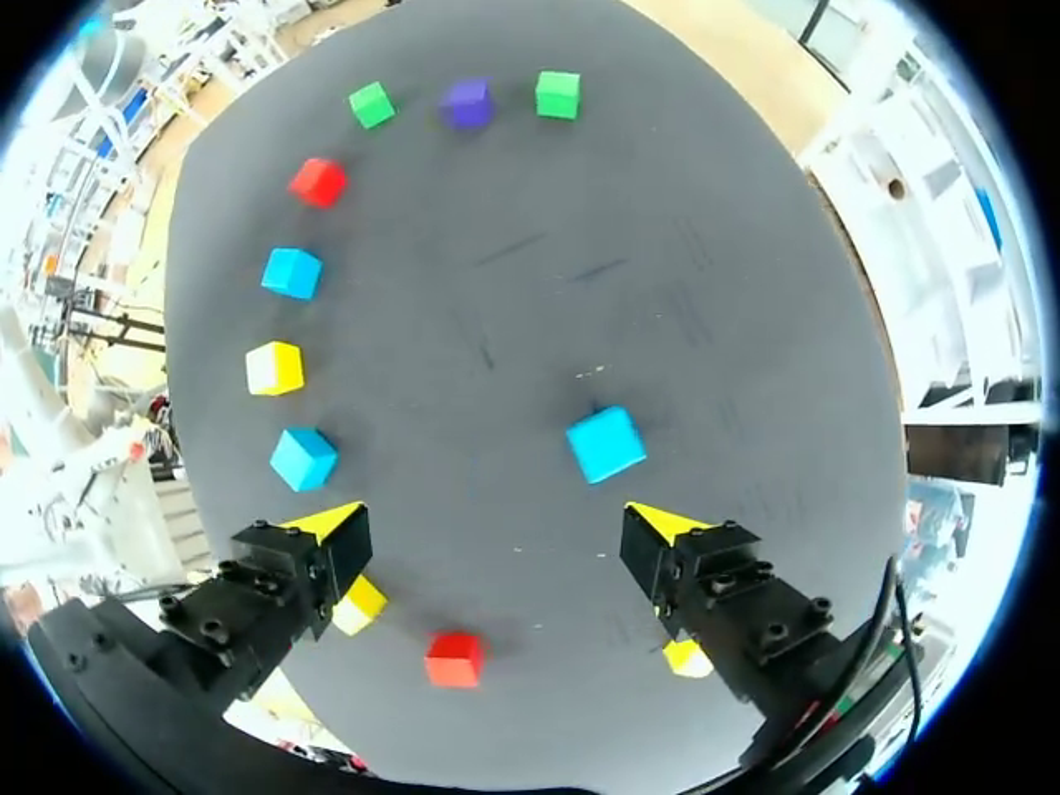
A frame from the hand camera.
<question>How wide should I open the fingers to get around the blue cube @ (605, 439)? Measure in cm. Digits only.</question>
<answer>3.4</answer>
